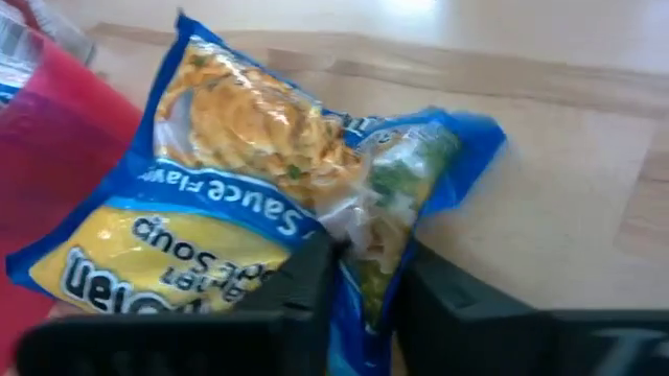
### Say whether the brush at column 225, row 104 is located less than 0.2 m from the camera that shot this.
no brush in this image

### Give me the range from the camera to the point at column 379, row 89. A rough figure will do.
0.15 m

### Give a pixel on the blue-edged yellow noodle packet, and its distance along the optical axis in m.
column 273, row 198, 0.10 m

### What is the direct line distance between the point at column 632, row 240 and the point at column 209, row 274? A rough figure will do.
0.12 m

